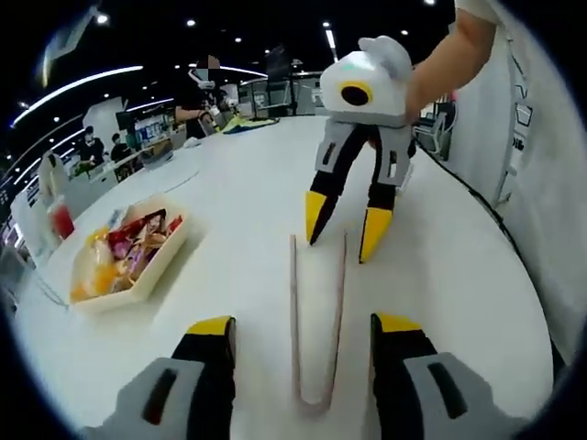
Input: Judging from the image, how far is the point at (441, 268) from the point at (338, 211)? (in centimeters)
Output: 13.5cm
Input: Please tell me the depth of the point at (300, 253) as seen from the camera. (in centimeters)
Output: 17.8cm
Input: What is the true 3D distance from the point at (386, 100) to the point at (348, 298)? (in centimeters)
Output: 15.8cm
